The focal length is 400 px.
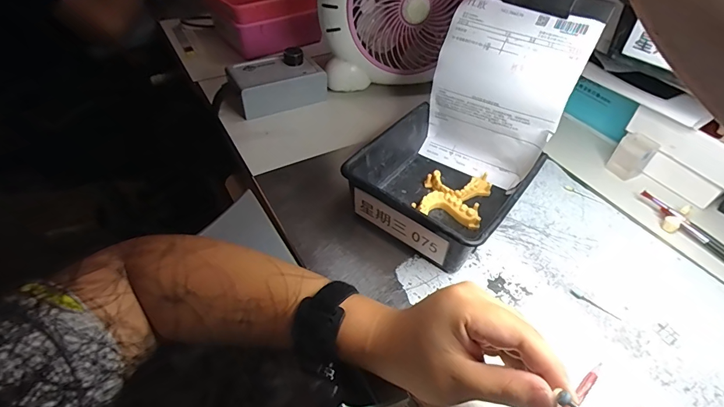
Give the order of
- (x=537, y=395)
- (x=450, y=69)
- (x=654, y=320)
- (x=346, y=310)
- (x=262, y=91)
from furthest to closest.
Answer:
(x=262, y=91)
(x=450, y=69)
(x=654, y=320)
(x=346, y=310)
(x=537, y=395)

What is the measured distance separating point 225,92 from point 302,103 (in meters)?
0.117

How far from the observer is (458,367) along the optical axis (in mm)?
244

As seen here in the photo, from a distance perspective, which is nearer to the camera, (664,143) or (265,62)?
(664,143)

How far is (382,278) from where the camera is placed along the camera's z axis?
39.6 cm

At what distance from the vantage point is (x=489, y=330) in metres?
0.238

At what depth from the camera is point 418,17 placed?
0.570 meters

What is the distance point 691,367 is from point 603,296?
0.085 metres

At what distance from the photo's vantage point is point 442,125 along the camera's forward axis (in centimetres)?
51.6

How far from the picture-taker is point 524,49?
41.8 cm

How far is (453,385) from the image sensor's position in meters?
0.246

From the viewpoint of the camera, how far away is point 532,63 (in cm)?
41.3

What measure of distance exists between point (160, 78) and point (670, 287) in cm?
82.3

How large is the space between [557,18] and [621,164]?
22.7cm

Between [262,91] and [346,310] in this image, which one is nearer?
[346,310]

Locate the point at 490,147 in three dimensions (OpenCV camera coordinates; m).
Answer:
(0.160, -0.070, 0.491)

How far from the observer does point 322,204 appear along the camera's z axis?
469mm

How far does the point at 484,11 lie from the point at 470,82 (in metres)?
0.077

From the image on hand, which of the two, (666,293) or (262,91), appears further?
(262,91)

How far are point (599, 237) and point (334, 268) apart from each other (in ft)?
0.993

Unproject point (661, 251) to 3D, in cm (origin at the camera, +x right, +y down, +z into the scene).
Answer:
(33.3, 5.4, 44.0)

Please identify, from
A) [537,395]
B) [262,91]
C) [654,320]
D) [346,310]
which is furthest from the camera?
[262,91]

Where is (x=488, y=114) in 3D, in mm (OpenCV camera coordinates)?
(148, -104, 461)
